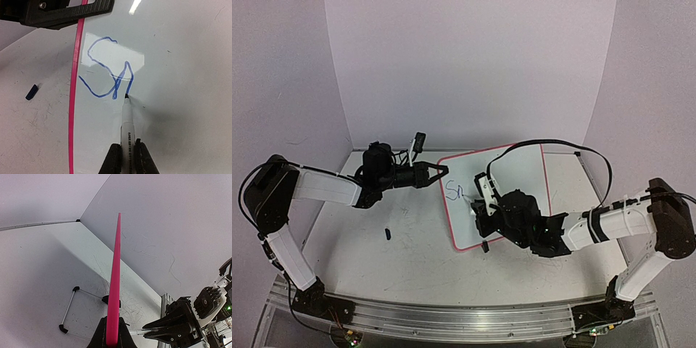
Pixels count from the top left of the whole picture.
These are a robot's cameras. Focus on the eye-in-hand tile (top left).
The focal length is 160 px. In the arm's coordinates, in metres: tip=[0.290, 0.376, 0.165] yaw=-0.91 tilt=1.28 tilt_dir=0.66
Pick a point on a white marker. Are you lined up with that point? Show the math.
White marker: pixel (127, 121)
Spot straight below the gripper: (130, 149)
Error right in the picture ≈ -0.002 m
Error up in the picture ≈ 0.024 m
Picture right, in the arm's axes = (cos(yaw), sin(yaw)) = (cos(-0.91), sin(-0.91)) = (0.614, -0.790)
Picture up, in the arm's axes = (-sin(yaw), cos(yaw)) = (0.790, 0.614)
Move = error right × picture right + error up × picture up = -0.002 × (0.614, -0.790) + 0.024 × (0.790, 0.614) = (0.018, 0.016) m
Goal = tip + move = (0.290, 0.376) + (0.018, 0.016) = (0.308, 0.392) m
Length of the move = √(0.018² + 0.016²) = 0.024 m
Lined up (within 0.02 m)? 0.024 ≥ 0.02, so no
